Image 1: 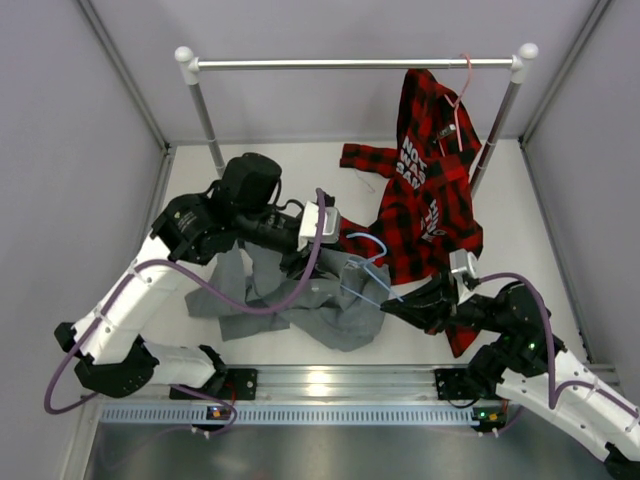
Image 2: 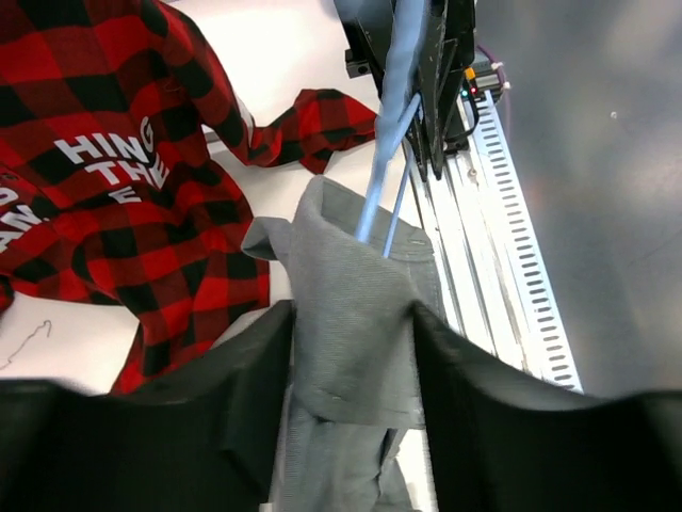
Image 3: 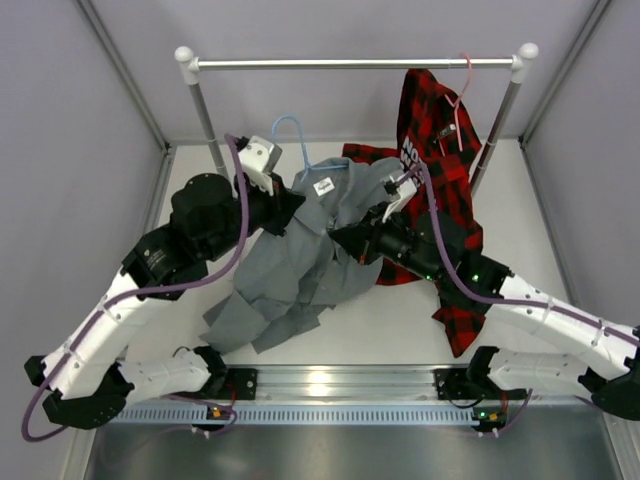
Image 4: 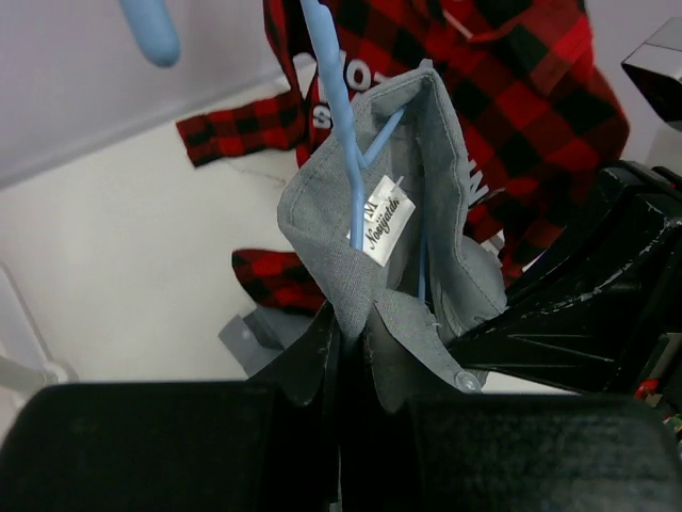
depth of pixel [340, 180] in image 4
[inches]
5.8

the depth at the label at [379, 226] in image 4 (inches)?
6.8

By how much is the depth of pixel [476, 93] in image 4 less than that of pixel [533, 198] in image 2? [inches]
4.1

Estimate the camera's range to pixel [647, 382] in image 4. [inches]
7.1

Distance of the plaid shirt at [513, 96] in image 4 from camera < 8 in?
no

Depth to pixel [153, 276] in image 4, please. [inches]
21.9

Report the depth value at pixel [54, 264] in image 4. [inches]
21.5

